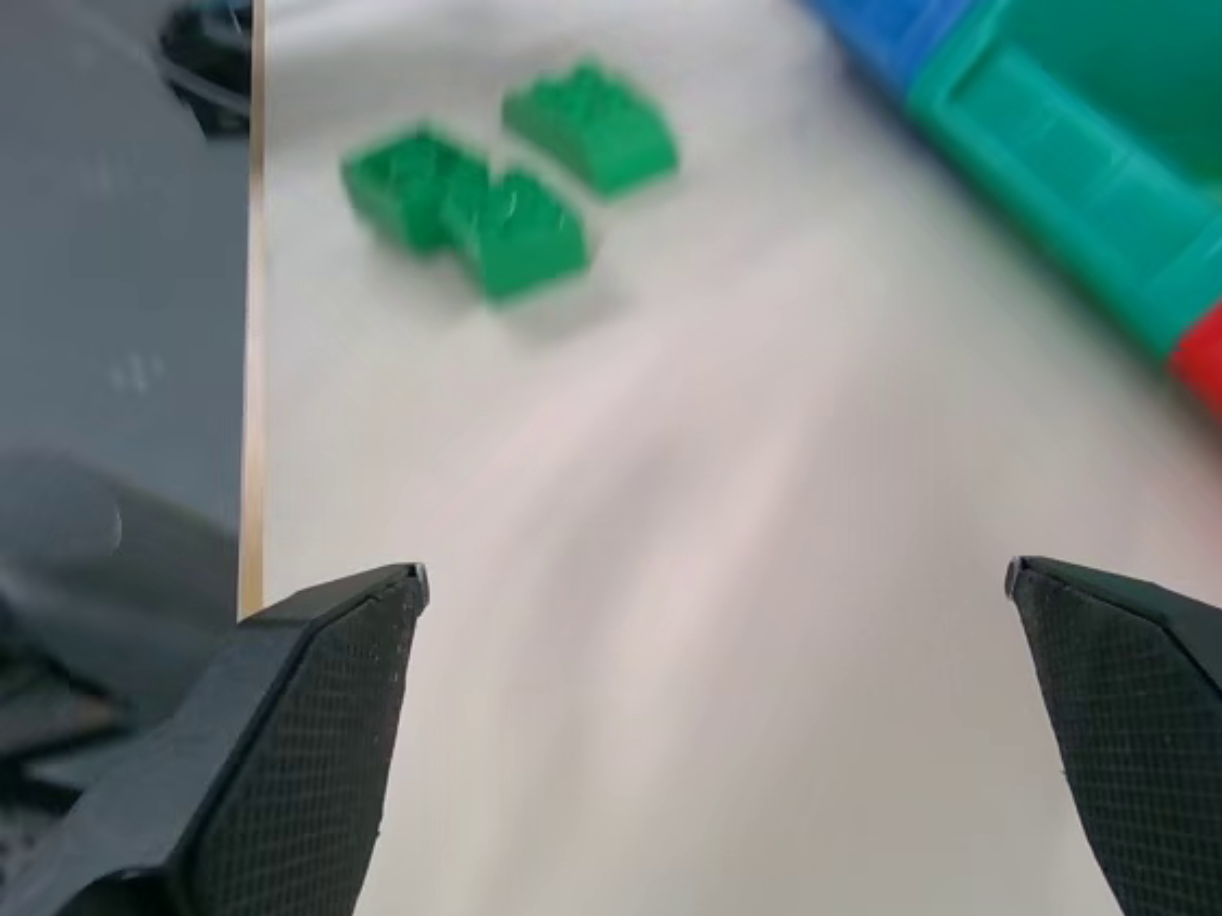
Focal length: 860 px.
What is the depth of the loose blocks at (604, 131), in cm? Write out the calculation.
Real size: about 5.2 cm
Edge pixels: (534, 80), (662, 174)
Size in pixels = sqrt((662 - 534)^2 + (174 - 80)^2) = 159 px
Distance = focal length * real size / size in pixels = 860 * 5.2 / 159 = 28.1 cm
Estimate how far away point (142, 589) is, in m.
0.375
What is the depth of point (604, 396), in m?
0.214
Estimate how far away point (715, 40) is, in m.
0.337
